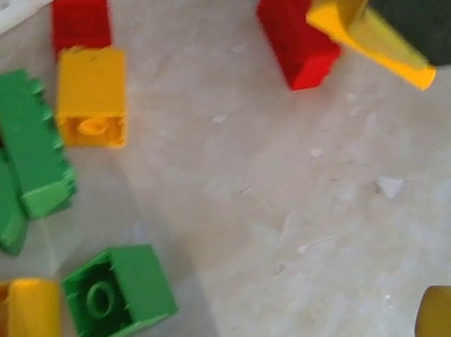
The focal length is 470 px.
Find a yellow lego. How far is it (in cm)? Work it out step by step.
Location: (92, 117)
Opposite edges: (91, 49), (91, 145)
Span in the image = 145 - 49 = 96 px
Physical span ≈ 4.8 cm
Depth = focal length · physical span / span in the image = 470 · 4.8 / 96 = 23.5 cm
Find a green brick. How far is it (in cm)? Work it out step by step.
Location: (119, 294)
Opposite edges: (71, 312), (162, 274)
Span in the image = √((162 - 71)² + (312 - 274)²) = 99 px
Physical span ≈ 4.0 cm
Depth = focal length · physical span / span in the image = 470 · 4.0 / 99 = 19.0 cm
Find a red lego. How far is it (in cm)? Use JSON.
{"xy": [308, 54], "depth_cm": 25.0}
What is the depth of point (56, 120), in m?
0.222
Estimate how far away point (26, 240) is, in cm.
21.5
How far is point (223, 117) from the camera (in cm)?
26.0
